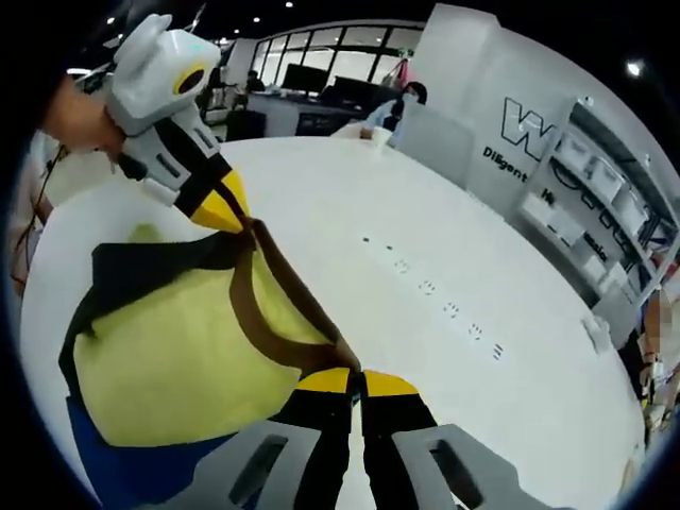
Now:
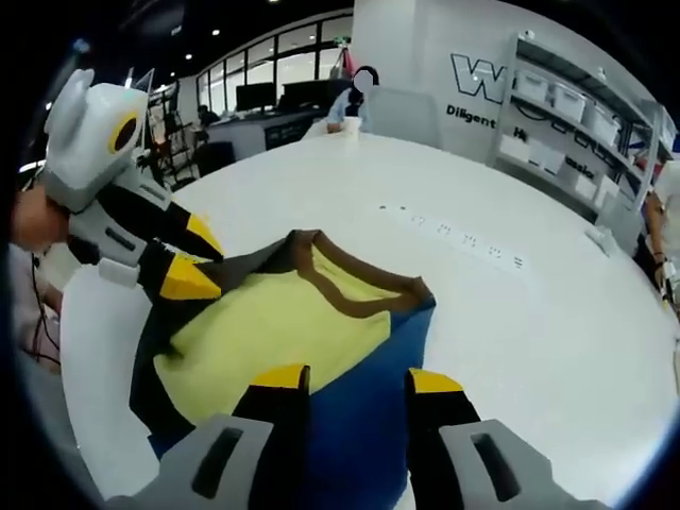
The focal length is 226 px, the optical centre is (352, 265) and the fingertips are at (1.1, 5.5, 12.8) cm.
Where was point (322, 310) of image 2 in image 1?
[235, 335]
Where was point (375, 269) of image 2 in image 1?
[313, 300]
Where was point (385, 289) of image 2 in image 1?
[316, 328]
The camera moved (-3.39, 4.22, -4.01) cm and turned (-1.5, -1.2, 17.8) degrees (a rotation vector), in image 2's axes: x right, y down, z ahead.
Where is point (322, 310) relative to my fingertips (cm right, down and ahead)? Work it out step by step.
Same point in image 1: (235, 335)
Lens distortion: too large to triangulate
Depth by eye ≈ 19.3 cm
Right of the camera = (x − centre x) × depth / focal length = (322 − 352) × 19.3 / 226 = -2.6 cm
Down from the camera = (y − centre y) × depth / focal length = (310 − 265) × 19.3 / 226 = 3.8 cm
Offset = (right, down, depth) − fingertips = (-2.6, 3.8, 19.3) − (1.1, 5.5, 12.8) = (-3.7, -1.7, 6.5) cm
Between the fingers? no
